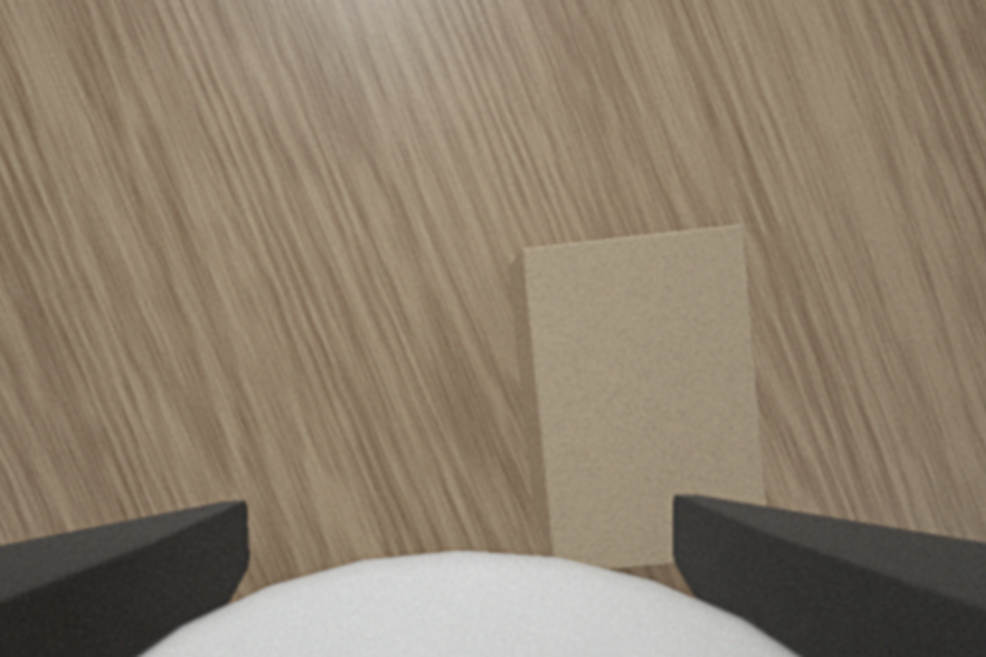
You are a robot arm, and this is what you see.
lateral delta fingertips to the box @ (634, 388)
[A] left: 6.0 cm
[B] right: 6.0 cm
[B] right: 6.0 cm
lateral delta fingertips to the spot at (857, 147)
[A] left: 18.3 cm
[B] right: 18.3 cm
[B] right: 18.3 cm
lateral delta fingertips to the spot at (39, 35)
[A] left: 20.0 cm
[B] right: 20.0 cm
[A] left: 20.0 cm
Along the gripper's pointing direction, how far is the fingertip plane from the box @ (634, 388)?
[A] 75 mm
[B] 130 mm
[A] 75 mm
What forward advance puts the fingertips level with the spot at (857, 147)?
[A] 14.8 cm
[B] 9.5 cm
[A] 14.8 cm
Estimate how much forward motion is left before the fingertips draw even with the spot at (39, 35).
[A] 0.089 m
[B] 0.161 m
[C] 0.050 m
[B] 0.161 m
